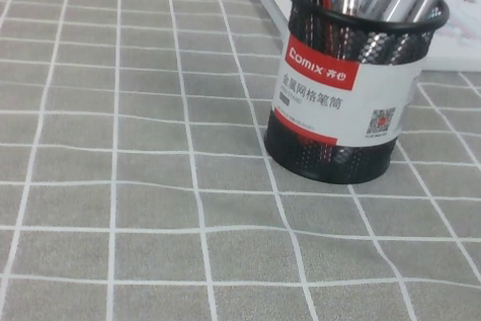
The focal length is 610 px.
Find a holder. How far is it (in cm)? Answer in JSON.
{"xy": [341, 103], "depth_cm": 33.0}
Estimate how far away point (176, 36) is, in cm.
51.2
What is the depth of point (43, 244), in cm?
31.0
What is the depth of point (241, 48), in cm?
50.1
